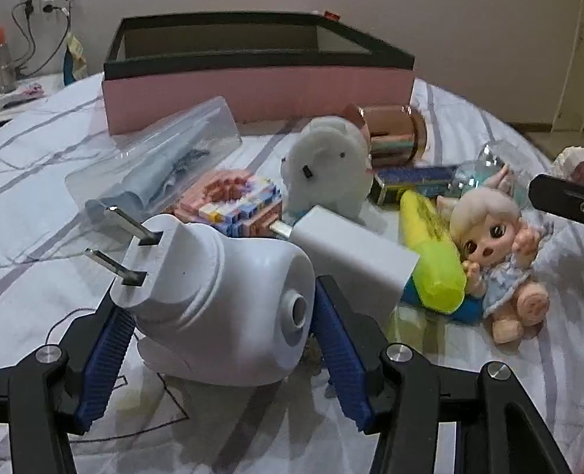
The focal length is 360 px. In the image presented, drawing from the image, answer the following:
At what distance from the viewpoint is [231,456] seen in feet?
0.334

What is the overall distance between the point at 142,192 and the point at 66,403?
12.0 centimetres

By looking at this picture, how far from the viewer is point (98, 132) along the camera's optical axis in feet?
0.797

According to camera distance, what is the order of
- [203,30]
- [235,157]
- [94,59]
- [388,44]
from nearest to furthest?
[235,157], [388,44], [203,30], [94,59]

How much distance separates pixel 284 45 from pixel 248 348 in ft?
1.533

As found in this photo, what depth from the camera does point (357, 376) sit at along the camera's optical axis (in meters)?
0.077

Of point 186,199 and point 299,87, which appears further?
point 299,87

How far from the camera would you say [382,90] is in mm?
306

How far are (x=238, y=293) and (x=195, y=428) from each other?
57 mm

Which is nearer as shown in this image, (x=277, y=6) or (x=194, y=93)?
(x=194, y=93)

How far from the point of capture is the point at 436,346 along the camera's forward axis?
14.4 cm

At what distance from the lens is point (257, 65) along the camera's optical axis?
0.252 meters

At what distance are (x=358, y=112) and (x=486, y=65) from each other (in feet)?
7.272

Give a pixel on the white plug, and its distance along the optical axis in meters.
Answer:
(223, 302), 0.086 meters

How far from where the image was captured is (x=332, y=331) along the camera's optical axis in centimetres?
9.7

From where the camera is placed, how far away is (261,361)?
9.0 cm

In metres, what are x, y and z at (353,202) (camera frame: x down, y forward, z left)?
(-0.018, 0.193, -0.034)

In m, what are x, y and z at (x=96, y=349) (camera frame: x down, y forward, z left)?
(0.028, 0.073, 0.044)
